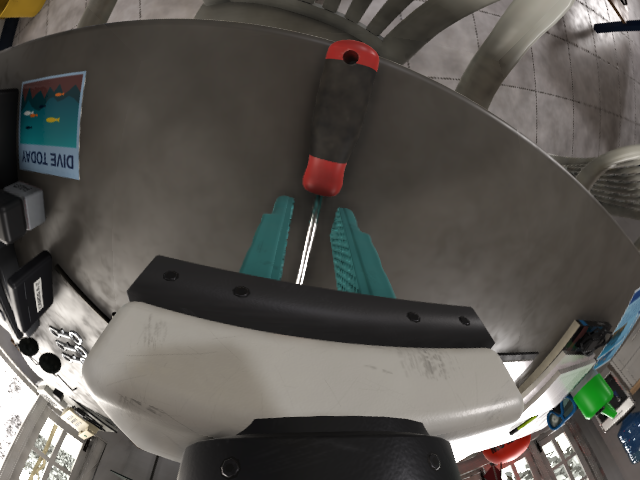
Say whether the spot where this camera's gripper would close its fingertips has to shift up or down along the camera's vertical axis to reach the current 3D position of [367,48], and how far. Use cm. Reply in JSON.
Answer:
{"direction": "up", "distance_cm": 9.2}

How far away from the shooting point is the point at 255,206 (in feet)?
0.63

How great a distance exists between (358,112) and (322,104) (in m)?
0.02

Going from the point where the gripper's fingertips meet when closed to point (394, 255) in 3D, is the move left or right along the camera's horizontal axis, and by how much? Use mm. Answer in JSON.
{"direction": "right", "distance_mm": 67}

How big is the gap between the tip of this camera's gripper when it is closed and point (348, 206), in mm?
29

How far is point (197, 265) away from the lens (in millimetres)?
72

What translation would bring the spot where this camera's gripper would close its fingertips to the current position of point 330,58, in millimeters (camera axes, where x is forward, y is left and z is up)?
(-58, -11, 88)

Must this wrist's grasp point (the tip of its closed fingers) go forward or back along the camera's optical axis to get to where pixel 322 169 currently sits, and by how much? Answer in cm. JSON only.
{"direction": "back", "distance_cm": 2.6}

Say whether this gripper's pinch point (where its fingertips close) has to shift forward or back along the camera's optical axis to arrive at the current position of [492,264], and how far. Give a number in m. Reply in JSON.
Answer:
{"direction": "forward", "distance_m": 0.039}

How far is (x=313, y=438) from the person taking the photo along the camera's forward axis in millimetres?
31

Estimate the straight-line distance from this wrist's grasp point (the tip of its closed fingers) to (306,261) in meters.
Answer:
0.04

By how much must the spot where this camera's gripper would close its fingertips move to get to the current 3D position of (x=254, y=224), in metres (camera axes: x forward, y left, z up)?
(0.012, 0.045, -0.004)

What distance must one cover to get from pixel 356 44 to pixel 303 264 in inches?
6.14

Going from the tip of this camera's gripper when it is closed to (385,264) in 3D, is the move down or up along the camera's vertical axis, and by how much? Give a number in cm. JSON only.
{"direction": "down", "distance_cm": 3.6}

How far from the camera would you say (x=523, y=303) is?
0.25m

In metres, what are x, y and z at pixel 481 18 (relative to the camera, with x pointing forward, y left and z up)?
(0.638, -0.636, 0.873)

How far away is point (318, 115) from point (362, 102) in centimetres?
2.7

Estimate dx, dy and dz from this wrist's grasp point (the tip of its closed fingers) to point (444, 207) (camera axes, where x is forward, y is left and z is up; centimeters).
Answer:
(1.2, -10.6, 1.1)

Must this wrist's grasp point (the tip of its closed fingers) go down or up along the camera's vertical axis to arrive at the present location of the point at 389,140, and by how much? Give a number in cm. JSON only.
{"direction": "up", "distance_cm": 5.5}

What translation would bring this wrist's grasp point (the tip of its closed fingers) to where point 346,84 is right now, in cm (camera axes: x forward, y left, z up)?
(-5.5, -2.0, 7.2)
